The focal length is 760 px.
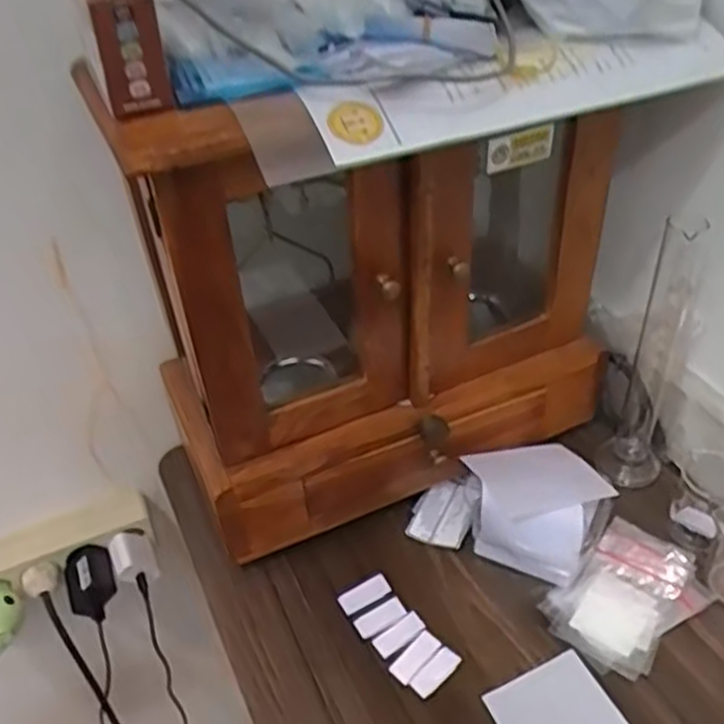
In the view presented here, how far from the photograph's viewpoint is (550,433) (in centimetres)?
73.5

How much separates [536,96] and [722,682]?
444mm

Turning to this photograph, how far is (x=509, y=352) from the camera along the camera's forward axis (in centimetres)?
67.2

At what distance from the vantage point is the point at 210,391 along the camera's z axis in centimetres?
56.5

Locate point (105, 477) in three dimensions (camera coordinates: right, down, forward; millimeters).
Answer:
(-283, 128, 834)

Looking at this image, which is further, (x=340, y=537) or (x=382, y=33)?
(x=340, y=537)

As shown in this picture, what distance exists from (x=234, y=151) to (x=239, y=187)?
0.023 m

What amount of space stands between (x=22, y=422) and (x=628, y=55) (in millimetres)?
677

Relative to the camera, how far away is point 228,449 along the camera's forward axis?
604mm

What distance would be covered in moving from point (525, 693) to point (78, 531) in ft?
1.546

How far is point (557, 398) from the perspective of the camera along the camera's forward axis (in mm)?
704

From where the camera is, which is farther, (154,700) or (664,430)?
(154,700)

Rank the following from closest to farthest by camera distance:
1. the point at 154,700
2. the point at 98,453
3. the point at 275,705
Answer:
the point at 275,705
the point at 98,453
the point at 154,700

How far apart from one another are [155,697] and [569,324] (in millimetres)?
753

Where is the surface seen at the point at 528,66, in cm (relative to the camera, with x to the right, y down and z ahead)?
(10.3, -18.4, 47.0)

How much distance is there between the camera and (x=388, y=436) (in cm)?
64.2

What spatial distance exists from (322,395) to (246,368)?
76mm

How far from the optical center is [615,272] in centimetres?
70.4

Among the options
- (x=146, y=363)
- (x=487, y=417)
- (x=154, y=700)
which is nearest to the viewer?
(x=487, y=417)

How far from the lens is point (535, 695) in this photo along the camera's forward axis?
566 millimetres

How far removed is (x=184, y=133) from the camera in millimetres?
426

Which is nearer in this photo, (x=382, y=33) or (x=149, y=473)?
(x=382, y=33)

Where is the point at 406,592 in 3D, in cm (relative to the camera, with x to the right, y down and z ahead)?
(3.7, 19.4, 63.6)
